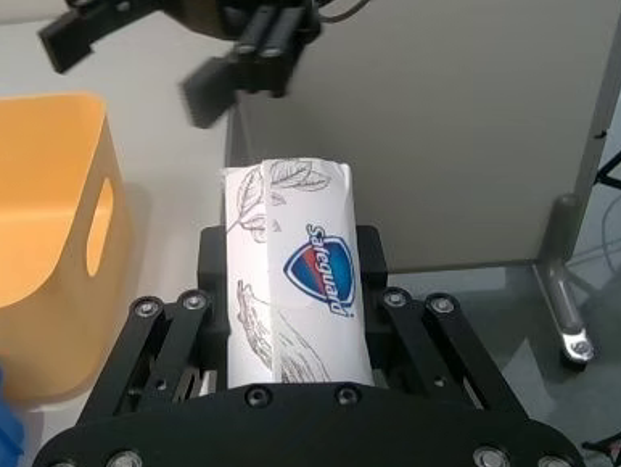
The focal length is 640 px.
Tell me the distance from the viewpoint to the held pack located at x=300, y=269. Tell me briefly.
The held pack located at x=300, y=269 sits about 5.8in away.
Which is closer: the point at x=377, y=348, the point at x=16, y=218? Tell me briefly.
The point at x=377, y=348 is the nearer one.
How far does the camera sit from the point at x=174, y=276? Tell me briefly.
The point at x=174, y=276 sits about 19.4in away.
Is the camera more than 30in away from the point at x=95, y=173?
no
